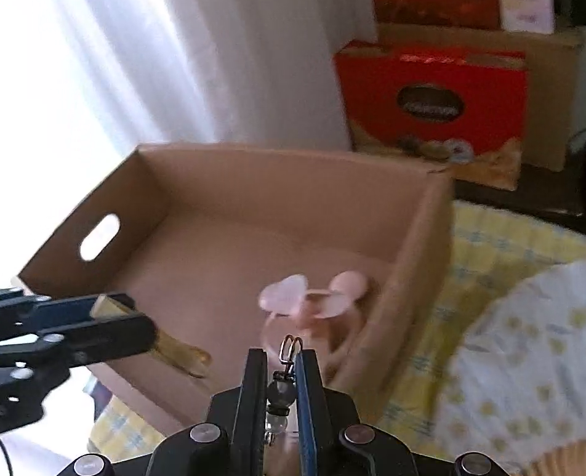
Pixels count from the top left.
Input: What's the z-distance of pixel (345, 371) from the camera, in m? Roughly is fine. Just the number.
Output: 0.17
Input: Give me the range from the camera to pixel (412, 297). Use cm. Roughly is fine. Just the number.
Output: 22
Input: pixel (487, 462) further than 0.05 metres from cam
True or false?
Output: true
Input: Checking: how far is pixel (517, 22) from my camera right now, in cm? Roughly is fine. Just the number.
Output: 49
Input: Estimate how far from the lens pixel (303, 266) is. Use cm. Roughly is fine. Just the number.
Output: 37
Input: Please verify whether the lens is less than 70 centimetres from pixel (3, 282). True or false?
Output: true
